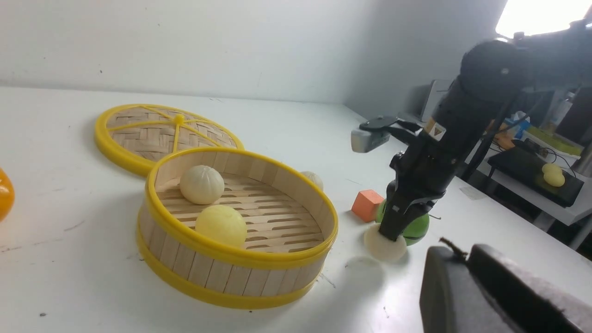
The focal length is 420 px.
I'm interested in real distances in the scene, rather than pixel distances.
Operator: How far does the point at (419, 19) sit from the point at (405, 24)? Round it.
Robot: About 2 inches
Operator: How far does the point at (16, 169) sit from the point at (143, 188)? Round it.
Robot: About 5 inches
Operator: How far does the point at (337, 44) sit from the point at (126, 46)? Round it.
Robot: About 21 inches
